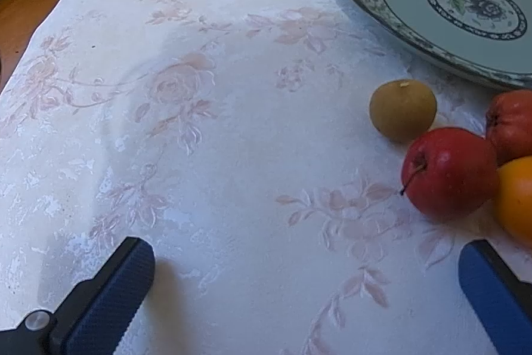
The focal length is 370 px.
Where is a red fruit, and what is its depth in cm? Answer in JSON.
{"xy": [448, 176], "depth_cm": 10.2}
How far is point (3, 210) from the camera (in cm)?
11.7
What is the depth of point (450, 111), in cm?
15.0
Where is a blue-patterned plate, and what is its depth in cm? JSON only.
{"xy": [471, 3], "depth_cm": 19.7}
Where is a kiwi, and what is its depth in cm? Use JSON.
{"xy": [402, 105], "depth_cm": 12.7}
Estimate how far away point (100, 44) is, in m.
0.181
